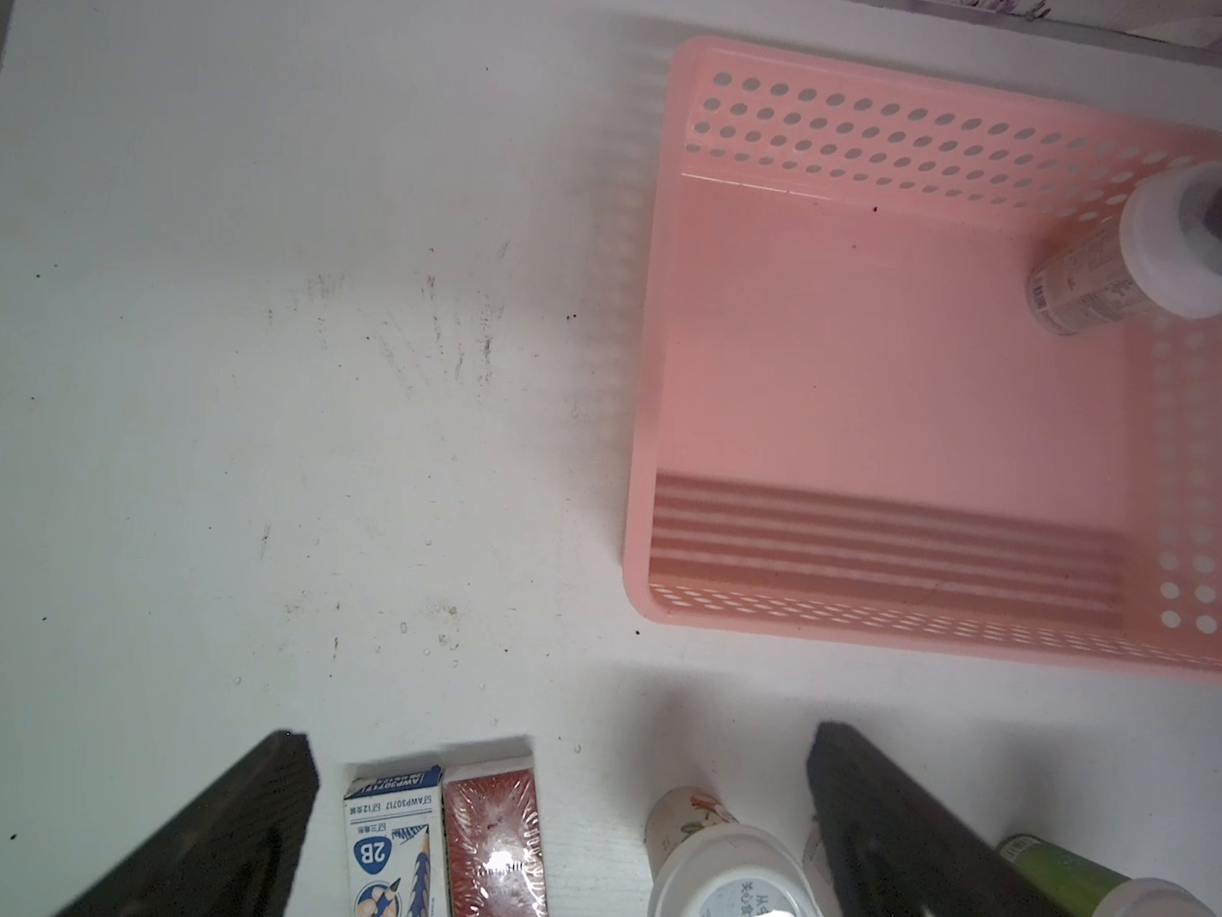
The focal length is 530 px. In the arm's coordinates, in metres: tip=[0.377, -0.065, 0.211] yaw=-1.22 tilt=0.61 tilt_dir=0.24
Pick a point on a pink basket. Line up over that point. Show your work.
Pink basket: pixel (921, 474)
Spot straight below the gripper: (536, 604)
Gap right in the picture ≈ 0.231 m
Gap up in the picture ≈ 0.069 m
Picture right, in the arm's axes = (cos(yaw), sin(yaw)) = (cos(-1.22), sin(-1.22)) = (0.344, -0.939)
Picture up, in the arm's axes = (-sin(yaw), cos(yaw)) = (0.939, 0.344)
Move = gap right × picture right + gap up × picture up = 0.231 × (0.344, -0.939) + 0.069 × (0.939, 0.344) = (0.144, -0.193) m
New position = tip + move = (0.377, -0.065) + (0.144, -0.193) = (0.521, -0.258) m
Length of the move = √(0.144² + (-0.193)²) = 0.241 m
Lined up already (within 0.02 m)? 0.241 ≥ 0.02, so no
